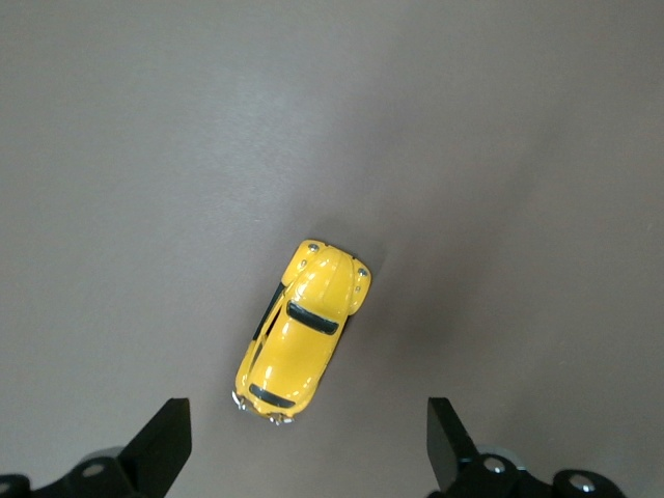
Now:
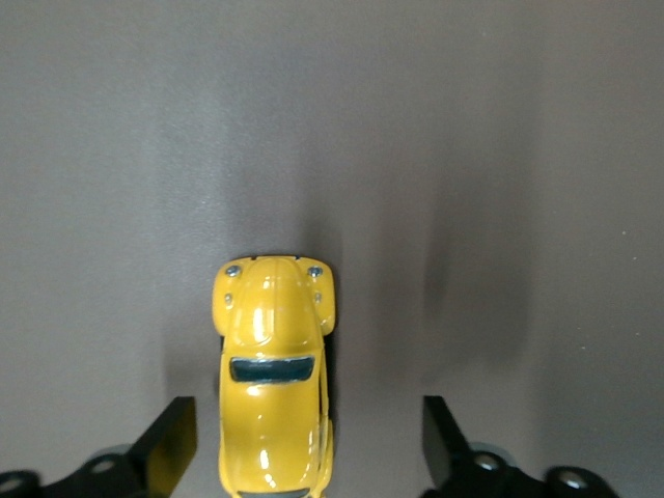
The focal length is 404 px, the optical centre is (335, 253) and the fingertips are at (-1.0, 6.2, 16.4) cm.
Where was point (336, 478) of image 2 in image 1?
[311, 407]
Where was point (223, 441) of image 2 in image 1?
[256, 348]
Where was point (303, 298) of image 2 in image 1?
[349, 285]
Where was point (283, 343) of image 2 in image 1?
[324, 307]
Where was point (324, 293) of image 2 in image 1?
[362, 288]
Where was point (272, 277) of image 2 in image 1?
[336, 263]
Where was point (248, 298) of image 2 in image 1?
[316, 269]
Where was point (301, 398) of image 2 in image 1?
[320, 346]
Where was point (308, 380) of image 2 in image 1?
[330, 336]
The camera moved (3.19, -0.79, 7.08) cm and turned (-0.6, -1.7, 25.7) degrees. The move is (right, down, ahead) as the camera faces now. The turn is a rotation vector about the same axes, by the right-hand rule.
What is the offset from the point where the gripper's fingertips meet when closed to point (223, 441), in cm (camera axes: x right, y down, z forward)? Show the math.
In image 1: (256, 348)
Lens distortion: small
Without the rotation = (256, 348) rotated by (0.6, 1.7, -25.7) degrees = (316, 365)
Shift in x = 316 - 223 = 93 px
Pixels from centre = 316 - 335 = -19 px
Depth = (focal length * move right - pixels from centre * move ahead) / shift = (404 * 3.19 - (-19) * 7.08) / 93 = (1288.76 - (-134.52)) / 93 = 1423.28 / 93 = 15.3 cm
Right of the camera = (x - centre x) * depth / focal length = (223 - 335) * 15.3 / 404 = -4.2 cm
Down from the camera = (y - centre y) * depth / focal length = (441 - 253) * 15.3 / 404 = 7.1 cm
From the fingertips = (right, down, depth) - fingertips = (-4.2, 7.1, 15.3) - (-1.0, 6.2, 16.4) = (-3.2, 0.9, -1.1) cm
If I closed now, would that point be between the fingertips? maybe
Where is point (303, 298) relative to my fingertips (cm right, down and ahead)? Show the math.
In image 1: (349, 285)
Lens distortion: small
Without the rotation = (349, 285) rotated by (0.6, 1.7, -25.7) degrees = (372, 269)
Shift in x = 372 - 303 = 69 px
Pixels from centre = 372 - 335 = 37 px
Depth = (focal length * move right - pixels from centre * move ahead) / shift = (404 * 3.19 - 37 * 7.08) / 69 = (1288.76 - 261.96) / 69 = 1026.8 / 69 = 14.9 cm
Right of the camera = (x - centre x) * depth / focal length = (303 - 335) * 14.9 / 404 = -1.2 cm
Down from the camera = (y - centre y) * depth / focal length = (298 - 253) * 14.9 / 404 = 1.7 cm
From the fingertips = (right, down, depth) - fingertips = (-1.2, 1.7, 14.9) - (-1.0, 6.2, 16.4) = (-0.2, -4.5, -1.5) cm
If I closed now, would that point be between the fingertips? no
